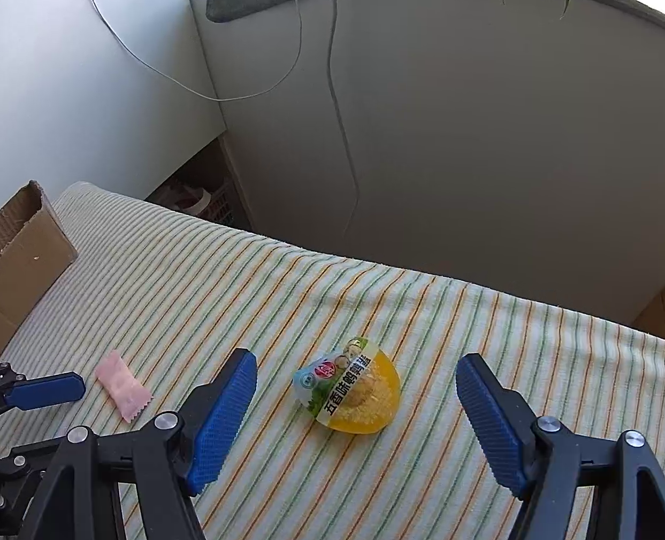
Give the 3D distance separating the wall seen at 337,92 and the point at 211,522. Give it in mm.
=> The distance is about 528 mm.
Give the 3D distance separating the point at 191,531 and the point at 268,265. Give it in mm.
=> The distance is about 166 mm.
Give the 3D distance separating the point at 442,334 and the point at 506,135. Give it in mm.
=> The distance is about 372 mm.
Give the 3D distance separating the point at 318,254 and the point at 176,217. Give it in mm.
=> The distance is about 134 mm.
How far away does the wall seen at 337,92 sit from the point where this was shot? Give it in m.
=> Its depth is about 0.460 m.
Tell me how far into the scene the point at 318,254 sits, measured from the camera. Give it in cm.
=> Roughly 20.1 cm from the viewpoint.
